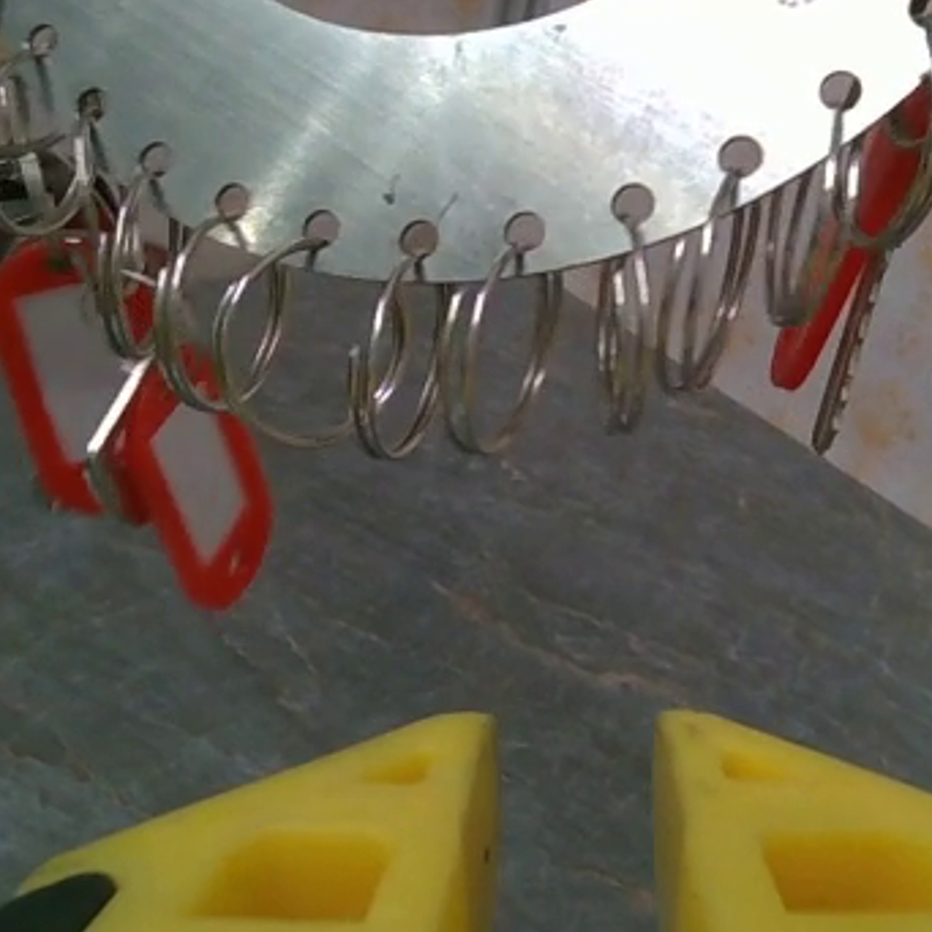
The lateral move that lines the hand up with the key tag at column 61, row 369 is 74 mm left.
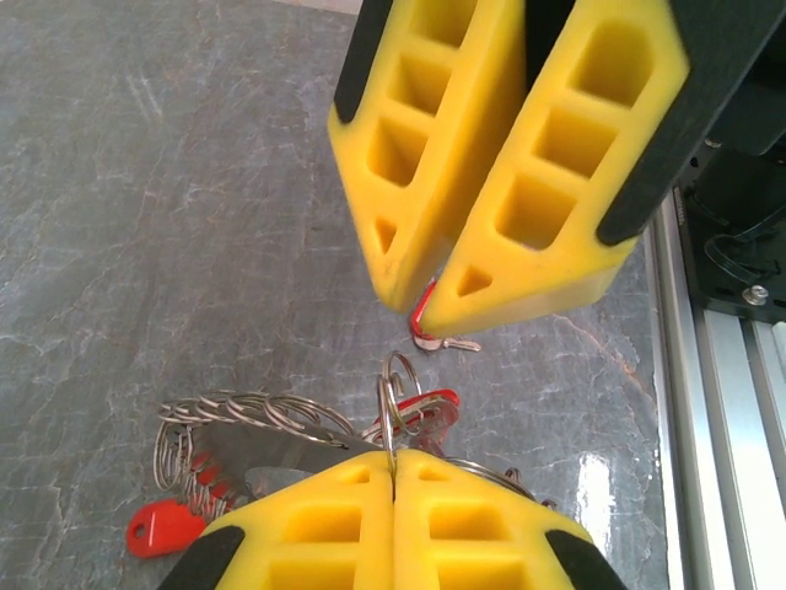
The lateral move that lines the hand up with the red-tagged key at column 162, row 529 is 98 mm left.
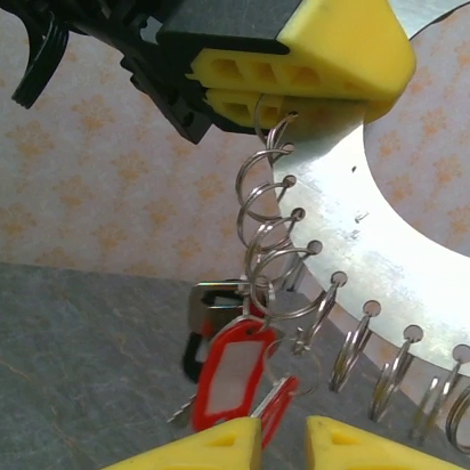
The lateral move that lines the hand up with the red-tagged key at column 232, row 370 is 16 mm left.
